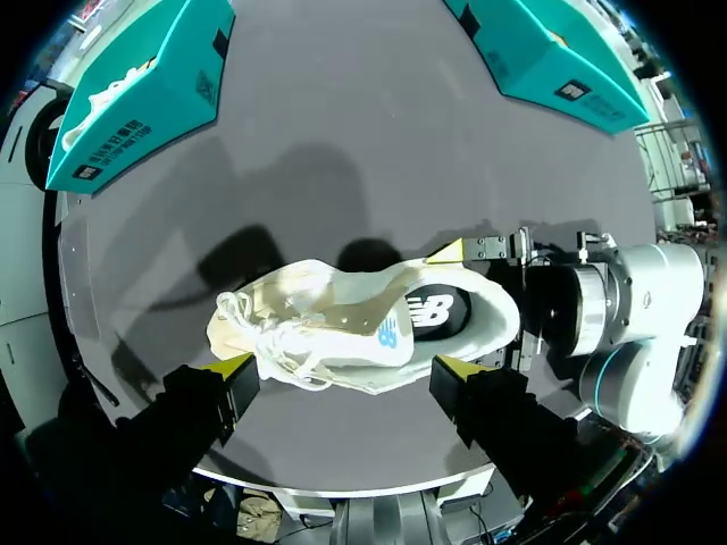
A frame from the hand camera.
**farther from camera: the spot at pixel 425,334 or the spot at pixel 365,430?**
The spot at pixel 365,430.

**Estimate the distance that separates the spot at pixel 425,334 and the spot at pixel 257,407. (in millimetres)**
About 247 mm.

**how far away is the spot at pixel 365,430 from the spot at pixel 482,140
(in millimetres)**
About 408 mm.

**For this image, determine the depth of the spot at pixel 153,232. (in millimetres)**
About 252 mm.

**i need the depth for the spot at pixel 257,407
(in millimetres)**
About 275 mm.

**How far away from the viewer does the spot at pixel 352,235 sit (millimetres)?**
About 250 mm.

**How far from the camera would you say the spot at pixel 482,140 is (millimetres)?**
About 235 mm.

**Measure how far the spot at pixel 153,232 and the spot at pixel 323,206 are from each other. (in millimetres)**
About 256 mm.

